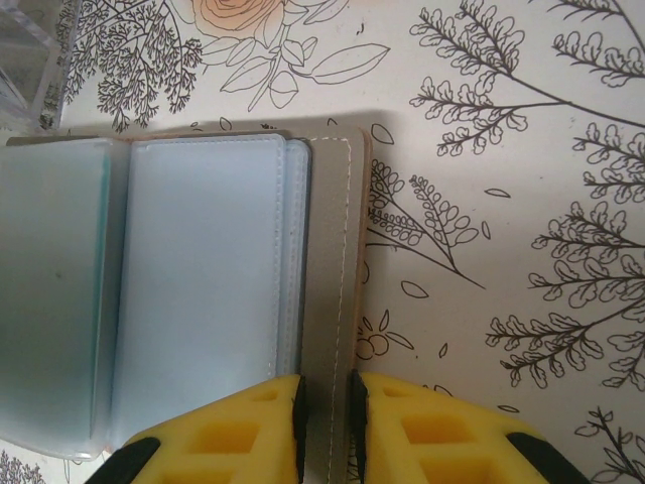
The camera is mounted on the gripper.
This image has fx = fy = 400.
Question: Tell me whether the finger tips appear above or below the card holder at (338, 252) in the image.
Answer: Below.

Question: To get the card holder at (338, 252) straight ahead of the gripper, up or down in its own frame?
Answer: Up.

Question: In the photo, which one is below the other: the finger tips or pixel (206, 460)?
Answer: Pixel (206, 460).

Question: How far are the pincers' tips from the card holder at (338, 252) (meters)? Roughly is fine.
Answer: Approx. 0.03 m.

